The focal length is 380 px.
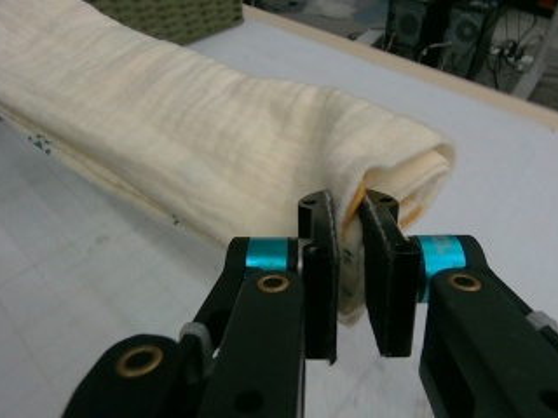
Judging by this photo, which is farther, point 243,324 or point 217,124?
point 217,124

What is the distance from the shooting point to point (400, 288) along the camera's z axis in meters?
0.075

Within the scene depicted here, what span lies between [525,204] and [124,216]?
0.957 ft

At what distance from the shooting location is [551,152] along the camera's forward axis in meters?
0.307

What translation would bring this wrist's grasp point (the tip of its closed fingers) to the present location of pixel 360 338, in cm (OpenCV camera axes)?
(2.8, 6.5, 9.3)

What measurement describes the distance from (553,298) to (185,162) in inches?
8.76

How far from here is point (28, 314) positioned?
0.743 ft

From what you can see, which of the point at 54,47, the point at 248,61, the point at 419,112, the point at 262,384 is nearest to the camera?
the point at 262,384

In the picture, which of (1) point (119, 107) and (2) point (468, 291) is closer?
(2) point (468, 291)

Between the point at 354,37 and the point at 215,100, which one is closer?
the point at 215,100

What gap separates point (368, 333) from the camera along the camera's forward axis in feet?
0.676

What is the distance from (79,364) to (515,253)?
266 millimetres

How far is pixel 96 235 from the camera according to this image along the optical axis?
0.266 m

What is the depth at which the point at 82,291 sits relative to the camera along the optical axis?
235 mm

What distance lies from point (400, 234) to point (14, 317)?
23.5 cm

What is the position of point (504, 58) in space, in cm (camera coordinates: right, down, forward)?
(110.2, -73.7, 176.5)

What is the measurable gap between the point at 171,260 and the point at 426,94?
0.971 feet

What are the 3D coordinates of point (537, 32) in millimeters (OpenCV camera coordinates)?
(1447, -991, 2006)

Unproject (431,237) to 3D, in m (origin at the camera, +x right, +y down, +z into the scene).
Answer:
(0.034, 0.006, 0.082)

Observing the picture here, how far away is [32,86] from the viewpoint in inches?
7.07

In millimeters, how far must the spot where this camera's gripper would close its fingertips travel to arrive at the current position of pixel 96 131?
104

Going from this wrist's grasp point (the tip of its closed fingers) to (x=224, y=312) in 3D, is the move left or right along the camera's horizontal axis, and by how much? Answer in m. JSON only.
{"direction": "left", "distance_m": 0.027}

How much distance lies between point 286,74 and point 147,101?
0.291 m

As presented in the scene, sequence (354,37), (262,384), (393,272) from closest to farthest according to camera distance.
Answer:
(262,384) → (393,272) → (354,37)

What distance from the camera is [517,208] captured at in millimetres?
265

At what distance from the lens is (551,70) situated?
1708 mm

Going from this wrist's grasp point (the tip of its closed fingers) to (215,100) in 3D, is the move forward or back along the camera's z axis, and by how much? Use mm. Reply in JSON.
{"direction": "forward", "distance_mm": 35}
